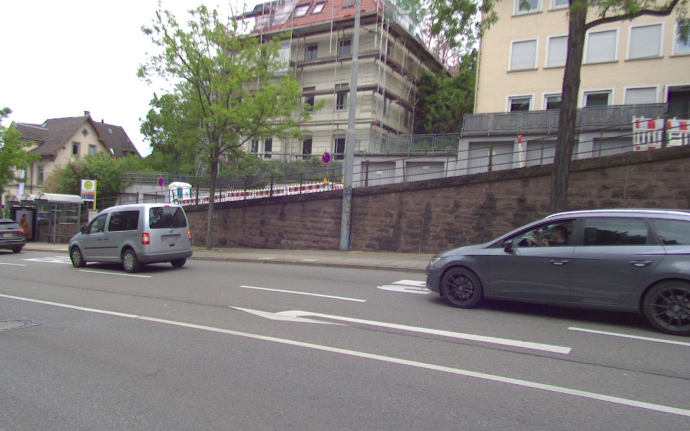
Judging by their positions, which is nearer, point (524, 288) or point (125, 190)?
point (524, 288)

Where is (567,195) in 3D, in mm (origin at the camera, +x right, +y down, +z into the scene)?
(5279, -462, 11771)

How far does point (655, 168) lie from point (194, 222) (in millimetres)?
12166

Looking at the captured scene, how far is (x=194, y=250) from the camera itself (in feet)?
41.3

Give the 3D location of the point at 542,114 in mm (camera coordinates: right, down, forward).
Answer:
(9221, -4634, 23151)

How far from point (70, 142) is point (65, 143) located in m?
1.18

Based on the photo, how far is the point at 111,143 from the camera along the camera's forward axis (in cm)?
5835

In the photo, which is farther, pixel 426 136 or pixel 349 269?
pixel 426 136

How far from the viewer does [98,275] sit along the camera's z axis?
39.3ft

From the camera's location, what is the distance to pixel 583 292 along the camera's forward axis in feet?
20.6

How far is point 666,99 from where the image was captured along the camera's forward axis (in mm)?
23477

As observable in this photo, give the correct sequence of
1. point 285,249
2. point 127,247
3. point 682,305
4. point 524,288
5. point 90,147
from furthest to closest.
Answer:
point 90,147 → point 285,249 → point 127,247 → point 524,288 → point 682,305

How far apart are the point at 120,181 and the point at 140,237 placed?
29.3 meters

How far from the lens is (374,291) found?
30.2ft

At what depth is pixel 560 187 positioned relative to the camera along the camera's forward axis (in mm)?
14192

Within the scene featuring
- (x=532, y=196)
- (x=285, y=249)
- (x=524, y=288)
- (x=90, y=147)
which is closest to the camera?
(x=524, y=288)

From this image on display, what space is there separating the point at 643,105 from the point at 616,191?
10.1 m

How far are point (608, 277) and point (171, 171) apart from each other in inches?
1649

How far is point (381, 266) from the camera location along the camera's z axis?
12459mm

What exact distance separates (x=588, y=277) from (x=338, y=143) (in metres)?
31.1

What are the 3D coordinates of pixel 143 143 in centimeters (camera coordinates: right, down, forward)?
(-1909, -665, 4323)

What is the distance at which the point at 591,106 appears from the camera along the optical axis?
21882mm
